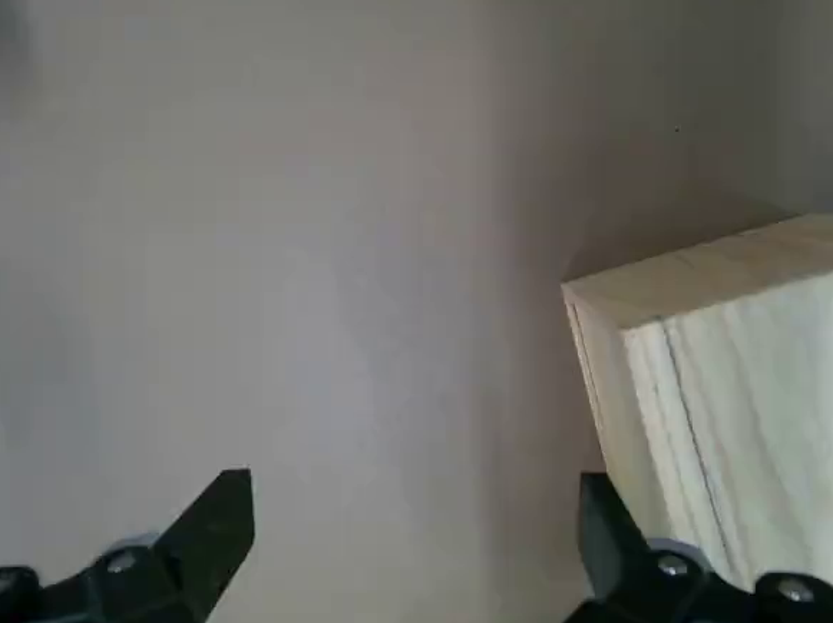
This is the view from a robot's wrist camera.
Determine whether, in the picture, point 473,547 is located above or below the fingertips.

below

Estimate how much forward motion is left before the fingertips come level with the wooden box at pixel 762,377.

8.9 inches

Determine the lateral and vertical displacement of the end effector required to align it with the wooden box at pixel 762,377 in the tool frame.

right: 8.7 inches, down: 1.2 inches

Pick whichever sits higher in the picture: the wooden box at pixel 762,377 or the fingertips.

the wooden box at pixel 762,377

